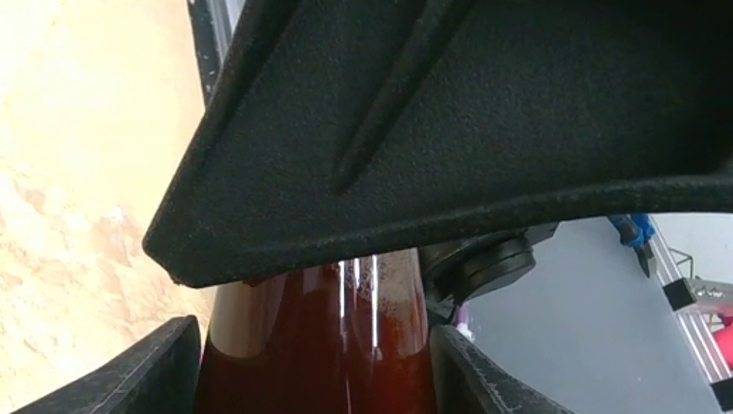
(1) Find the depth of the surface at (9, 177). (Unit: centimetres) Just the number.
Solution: 27.1
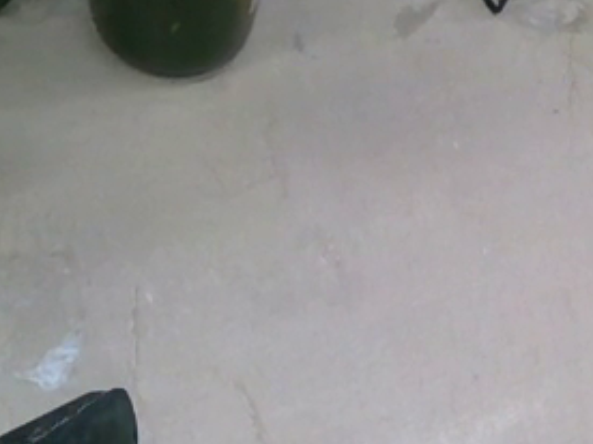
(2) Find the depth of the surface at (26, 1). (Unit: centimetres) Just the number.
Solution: 44.6
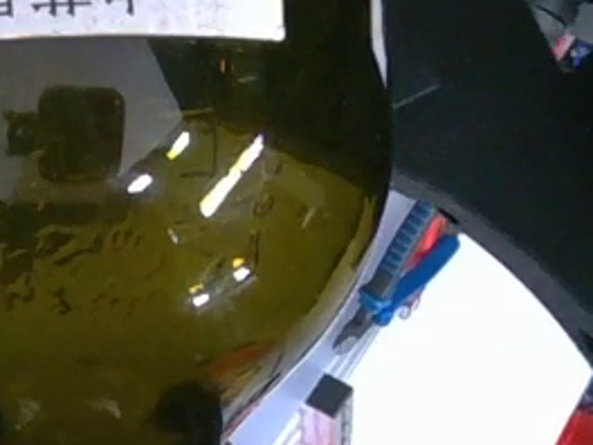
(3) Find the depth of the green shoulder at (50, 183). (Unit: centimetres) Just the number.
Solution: 8.0
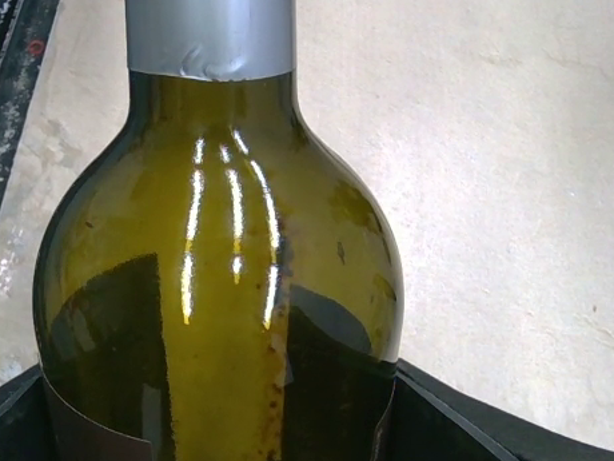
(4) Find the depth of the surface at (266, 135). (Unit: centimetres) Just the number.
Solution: 9.3
